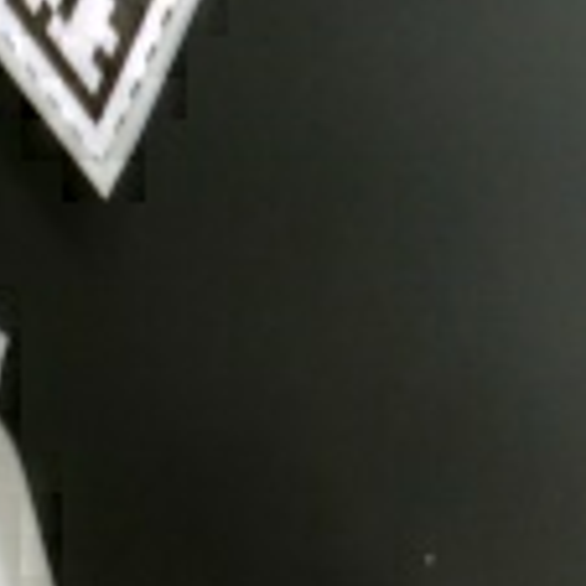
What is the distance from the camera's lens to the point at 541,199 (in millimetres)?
189

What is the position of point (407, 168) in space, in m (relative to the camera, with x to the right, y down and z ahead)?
(0.026, -0.016, 0.187)

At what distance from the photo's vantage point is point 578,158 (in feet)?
0.617

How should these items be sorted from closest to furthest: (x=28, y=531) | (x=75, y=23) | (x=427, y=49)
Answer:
(x=28, y=531)
(x=75, y=23)
(x=427, y=49)

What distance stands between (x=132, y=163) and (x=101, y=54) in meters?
0.034

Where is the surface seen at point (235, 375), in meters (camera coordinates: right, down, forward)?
(-0.013, 0.011, 0.192)

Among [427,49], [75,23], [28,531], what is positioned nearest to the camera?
[28,531]

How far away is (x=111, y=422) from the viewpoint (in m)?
0.193

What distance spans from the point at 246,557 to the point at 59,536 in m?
0.044

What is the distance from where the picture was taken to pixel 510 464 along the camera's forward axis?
0.198 meters

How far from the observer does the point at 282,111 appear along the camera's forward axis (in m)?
0.184

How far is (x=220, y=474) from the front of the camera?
0.195 meters

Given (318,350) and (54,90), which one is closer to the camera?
(54,90)

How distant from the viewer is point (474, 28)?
0.183 meters

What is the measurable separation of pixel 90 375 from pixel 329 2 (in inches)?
2.86

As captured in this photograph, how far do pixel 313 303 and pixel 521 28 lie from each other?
5.8 centimetres

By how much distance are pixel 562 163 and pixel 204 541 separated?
9.8cm

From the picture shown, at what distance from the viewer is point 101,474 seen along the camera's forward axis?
0.194 meters

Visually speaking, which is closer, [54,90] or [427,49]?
[54,90]

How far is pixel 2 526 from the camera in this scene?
4.02 inches

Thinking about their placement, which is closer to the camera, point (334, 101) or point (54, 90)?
point (54, 90)

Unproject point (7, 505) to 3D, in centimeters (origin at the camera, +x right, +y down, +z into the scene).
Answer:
(-3.6, 1.5, 10.4)
